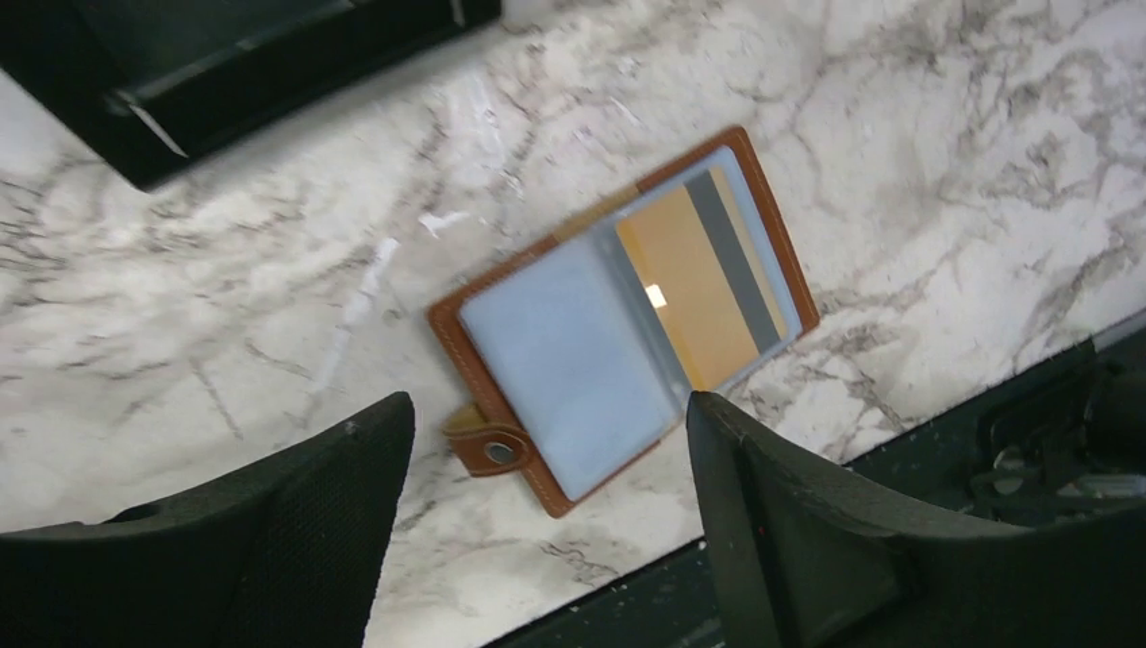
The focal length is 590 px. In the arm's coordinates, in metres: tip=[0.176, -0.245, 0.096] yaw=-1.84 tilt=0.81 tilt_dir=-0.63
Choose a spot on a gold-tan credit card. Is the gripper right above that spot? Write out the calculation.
Gold-tan credit card: pixel (692, 301)
Where the gripper would land: (489, 358)
Offset right in the image ≈ 0.087 m
Offset up in the image ≈ 0.018 m
Image right, in the arm's axes = (cos(yaw), sin(yaw)) = (cos(-1.84), sin(-1.84)) = (-0.266, -0.964)
Image up, in the arm's axes = (-sin(yaw), cos(yaw)) = (0.964, -0.266)
Move = offset right × image right + offset up × image up = 0.087 × (-0.266, -0.964) + 0.018 × (0.964, -0.266) = (-0.006, -0.089) m
Goal = tip + move = (0.176, -0.245) + (-0.006, -0.089) = (0.170, -0.334) m
Distance to move = √((-0.006)² + (-0.089)²) = 0.089 m
Lined up (within 0.02 m)? 0.089 ≥ 0.02, so no
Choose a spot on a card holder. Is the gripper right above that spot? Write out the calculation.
Card holder: pixel (541, 357)
Where the gripper would land: (489, 358)
Offset right in the image ≈ 0.020 m
Offset up in the image ≈ -0.001 m
Image right, in the arm's axes = (cos(yaw), sin(yaw)) = (cos(-1.84), sin(-1.84)) = (-0.266, -0.964)
Image up, in the arm's axes = (-sin(yaw), cos(yaw)) = (0.964, -0.266)
Move = offset right × image right + offset up × image up = 0.020 × (-0.266, -0.964) + (-0.001) × (0.964, -0.266) = (-0.006, -0.019) m
Goal = tip + move = (0.176, -0.245) + (-0.006, -0.019) = (0.170, -0.264) m
Distance to move = √((-0.006)² + (-0.019)²) = 0.01992 m
Lined up (within 0.02 m)? 0.01992 < 0.02, so yes
